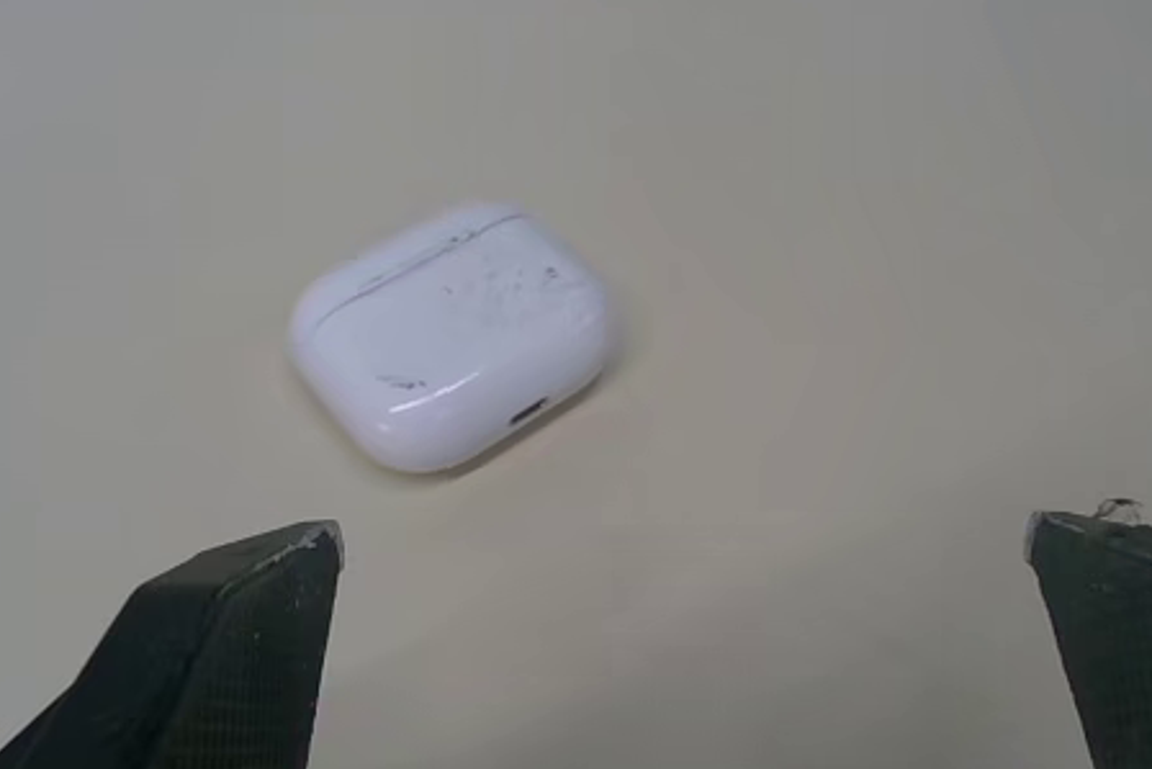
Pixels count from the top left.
For my lab report, what is the width of the white earbud case?
(A) 8.4 inches (B) 3.2 inches (C) 1.9 inches (D) 5.2 inches
C
How far into the scene is the white earbud case, counting from the camera?
(A) 3.5 inches (B) 6.3 inches
B
